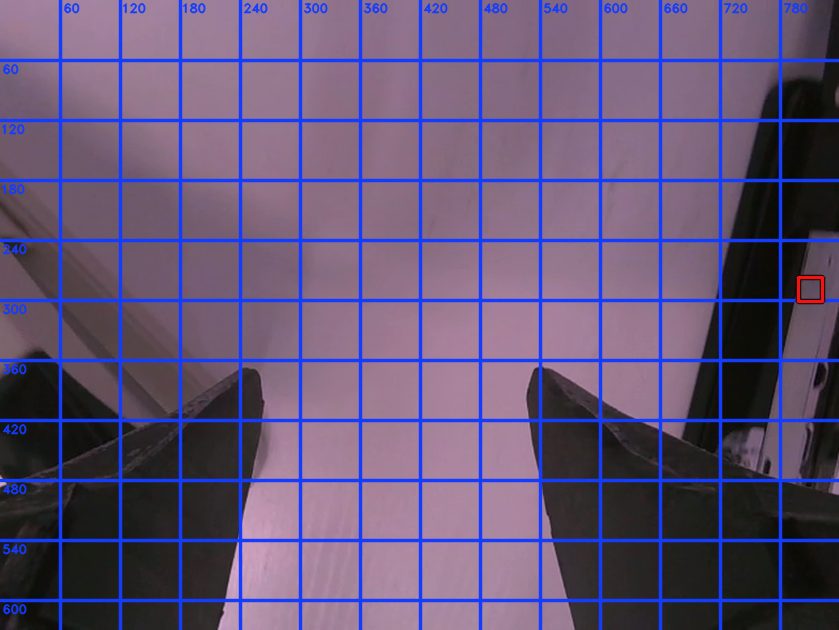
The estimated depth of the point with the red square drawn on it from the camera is 7.3 inches.
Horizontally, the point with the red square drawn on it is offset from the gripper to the right.
